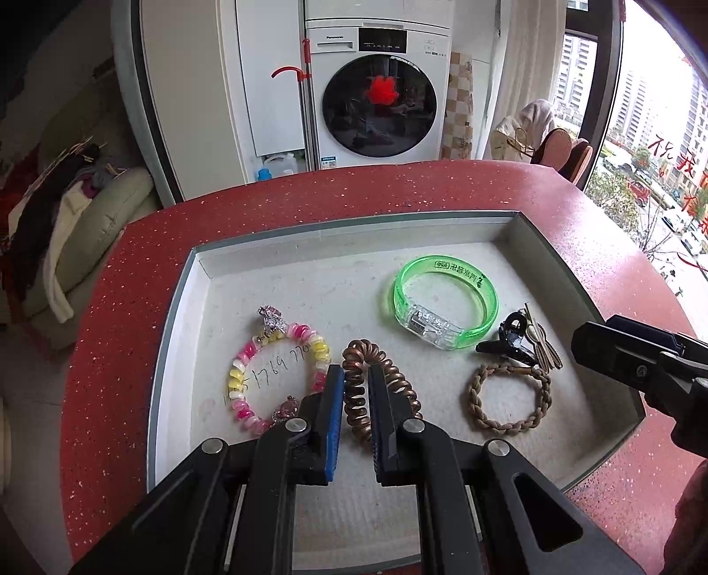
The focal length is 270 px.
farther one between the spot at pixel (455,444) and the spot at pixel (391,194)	The spot at pixel (391,194)
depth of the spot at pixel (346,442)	13.1 centimetres
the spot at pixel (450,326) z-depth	15.8 centimetres
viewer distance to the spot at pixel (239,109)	76.2 centimetres
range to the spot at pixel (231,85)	59.4 centimetres
